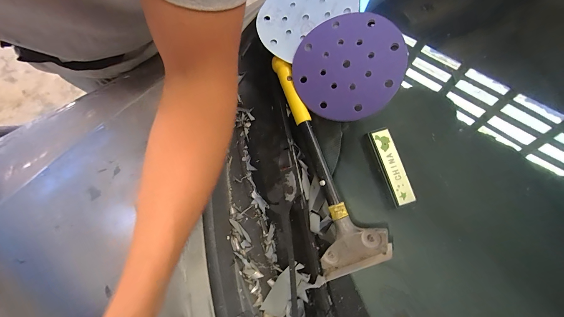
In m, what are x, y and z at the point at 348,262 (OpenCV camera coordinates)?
(0.088, 0.136, 0.327)

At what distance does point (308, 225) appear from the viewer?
35.4cm

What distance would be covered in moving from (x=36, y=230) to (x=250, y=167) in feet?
1.003

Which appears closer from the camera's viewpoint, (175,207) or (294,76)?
(175,207)

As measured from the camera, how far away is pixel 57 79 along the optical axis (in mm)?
1312

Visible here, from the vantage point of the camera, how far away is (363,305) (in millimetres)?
338

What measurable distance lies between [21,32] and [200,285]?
36.8 centimetres

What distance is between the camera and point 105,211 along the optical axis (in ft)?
1.138

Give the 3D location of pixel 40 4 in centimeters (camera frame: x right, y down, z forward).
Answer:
(-23.6, -15.0, 24.3)

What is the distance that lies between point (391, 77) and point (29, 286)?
53.7 cm

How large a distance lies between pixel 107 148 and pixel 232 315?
1.015 feet

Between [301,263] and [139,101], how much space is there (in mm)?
351

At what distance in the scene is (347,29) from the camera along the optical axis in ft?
1.089

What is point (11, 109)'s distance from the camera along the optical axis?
1366 millimetres

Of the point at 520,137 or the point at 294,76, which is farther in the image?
the point at 520,137

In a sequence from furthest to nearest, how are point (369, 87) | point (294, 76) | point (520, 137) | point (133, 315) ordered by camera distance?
point (520, 137) > point (294, 76) > point (369, 87) > point (133, 315)

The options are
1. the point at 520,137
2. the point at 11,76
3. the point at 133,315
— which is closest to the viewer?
the point at 133,315

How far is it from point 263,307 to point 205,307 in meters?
0.107

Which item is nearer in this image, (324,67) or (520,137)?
(324,67)

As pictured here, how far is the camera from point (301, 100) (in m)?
0.354

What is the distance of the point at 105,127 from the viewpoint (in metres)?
0.374

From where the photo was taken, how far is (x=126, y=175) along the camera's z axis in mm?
361

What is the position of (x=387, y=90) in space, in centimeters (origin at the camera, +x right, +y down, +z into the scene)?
(13.4, -8.6, 31.4)
